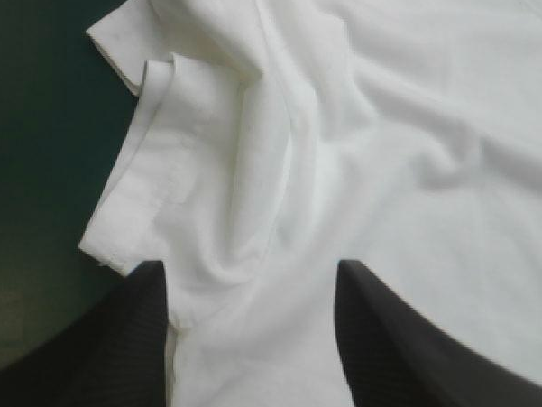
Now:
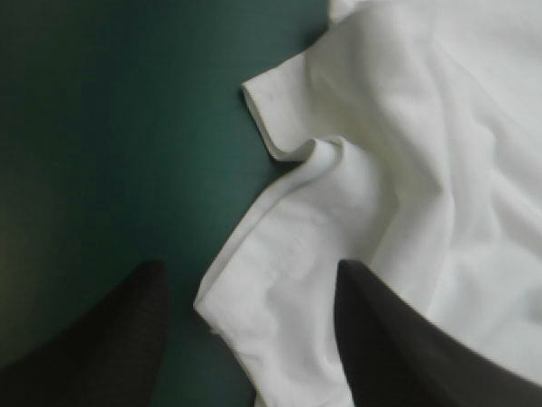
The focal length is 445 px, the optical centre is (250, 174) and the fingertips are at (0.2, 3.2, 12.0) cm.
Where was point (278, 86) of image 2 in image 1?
[123, 25]
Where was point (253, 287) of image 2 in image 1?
[136, 218]
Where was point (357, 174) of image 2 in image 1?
[199, 85]
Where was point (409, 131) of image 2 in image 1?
[220, 25]
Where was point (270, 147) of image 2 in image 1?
[129, 86]
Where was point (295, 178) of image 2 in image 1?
[146, 104]
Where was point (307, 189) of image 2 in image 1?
[162, 113]
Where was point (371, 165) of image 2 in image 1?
[217, 76]
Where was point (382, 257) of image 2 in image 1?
[241, 157]
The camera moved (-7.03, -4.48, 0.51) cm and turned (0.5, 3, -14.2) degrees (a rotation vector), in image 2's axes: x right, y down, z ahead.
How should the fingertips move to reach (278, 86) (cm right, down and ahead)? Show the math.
Same point in image 1: (123, 25)
Lens distortion: small
Without the rotation = (123, 25) rotated by (-0.5, -3, 14.2) degrees = (139, -3)
Shift in x = 139 - 278 = -139 px
Pixels from centre = 139 - 250 = -111 px
Depth = (focal length * move right - pixels from centre * move ahead) / shift = (445 * (-7.03) - (-111) * 0.51) / (-139) = (-3128.35 - (-56.61)) / (-139) = -3071.74 / (-139) = 22.1 cm
Right of the camera = (x - centre x) * depth / focal length = (278 - 250) * 22.1 / 445 = 1.4 cm
Down from the camera = (y - centre y) * depth / focal length = (86 - 174) * 22.1 / 445 = -4.4 cm
From the fingertips = (right, down, depth) - fingertips = (1.4, -4.4, 22.1) - (0.2, 3.2, 12.0) = (1.2, -7.6, 10.1) cm
Would the fingertips close on that exact spot? no
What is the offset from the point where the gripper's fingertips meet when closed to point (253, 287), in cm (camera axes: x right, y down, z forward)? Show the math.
Same point in image 1: (136, 218)
Lens distortion: small
Without the rotation = (136, 218) rotated by (-0.5, -3, 14.2) degrees = (103, 190)
Shift in x = 103 - 253 = -150 px
Pixels from centre = 103 - 250 = -147 px
Depth = (focal length * move right - pixels from centre * move ahead) / shift = (445 * (-7.03) - (-147) * 0.51) / (-150) = (-3128.35 - (-74.97)) / (-150) = -3053.38 / (-150) = 20.4 cm
Right of the camera = (x - centre x) * depth / focal length = (253 - 250) * 20.4 / 445 = 0.1 cm
Down from the camera = (y - centre y) * depth / focal length = (287 - 174) * 20.4 / 445 = 5.2 cm
From the fingertips = (right, down, depth) - fingertips = (0.1, 5.2, 20.4) - (0.2, 3.2, 12.0) = (-0.1, 2.0, 8.4) cm
Would the fingertips close on that exact spot? no
